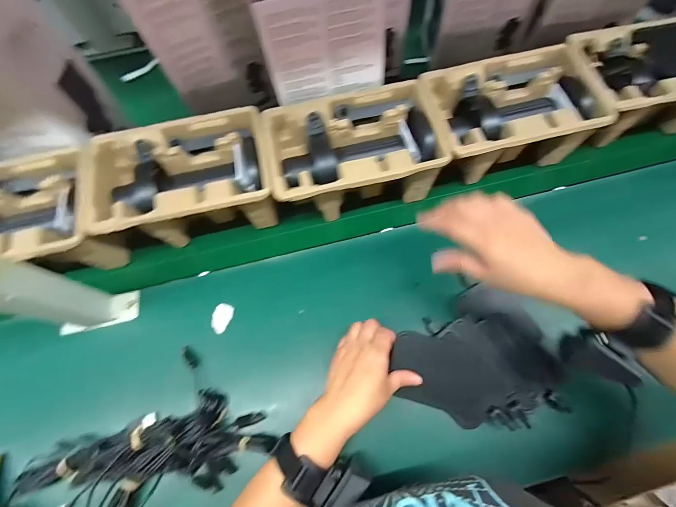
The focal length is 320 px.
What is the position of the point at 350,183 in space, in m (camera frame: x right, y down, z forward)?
(0.016, -0.086, 0.404)

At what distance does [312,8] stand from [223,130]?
0.190 meters

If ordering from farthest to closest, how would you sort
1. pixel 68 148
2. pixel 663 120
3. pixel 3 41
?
1. pixel 663 120
2. pixel 68 148
3. pixel 3 41

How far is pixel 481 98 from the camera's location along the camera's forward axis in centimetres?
46.2

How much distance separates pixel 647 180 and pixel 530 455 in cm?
70.1

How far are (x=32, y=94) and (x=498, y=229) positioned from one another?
54.6 cm

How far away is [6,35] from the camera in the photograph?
1.175ft

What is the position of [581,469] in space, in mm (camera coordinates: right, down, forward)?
(271, 241, 349)

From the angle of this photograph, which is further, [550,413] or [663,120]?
[663,120]

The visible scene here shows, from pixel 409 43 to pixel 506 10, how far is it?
20.6 centimetres

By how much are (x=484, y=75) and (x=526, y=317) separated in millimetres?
350

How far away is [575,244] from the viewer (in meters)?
1.045

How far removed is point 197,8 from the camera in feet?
1.386

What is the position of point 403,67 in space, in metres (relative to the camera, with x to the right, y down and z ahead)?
(0.130, -0.363, 0.635)

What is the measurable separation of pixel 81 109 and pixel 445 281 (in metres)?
0.546

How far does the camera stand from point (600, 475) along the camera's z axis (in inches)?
13.20

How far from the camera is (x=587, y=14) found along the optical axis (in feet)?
1.684

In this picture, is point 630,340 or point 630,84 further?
point 630,84

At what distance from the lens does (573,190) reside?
3.279ft

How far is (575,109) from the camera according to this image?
16.99 inches

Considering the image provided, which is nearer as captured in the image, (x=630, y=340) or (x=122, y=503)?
(x=630, y=340)

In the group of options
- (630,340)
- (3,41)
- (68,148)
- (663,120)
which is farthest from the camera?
(663,120)

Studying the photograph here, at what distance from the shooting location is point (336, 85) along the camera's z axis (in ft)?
1.544
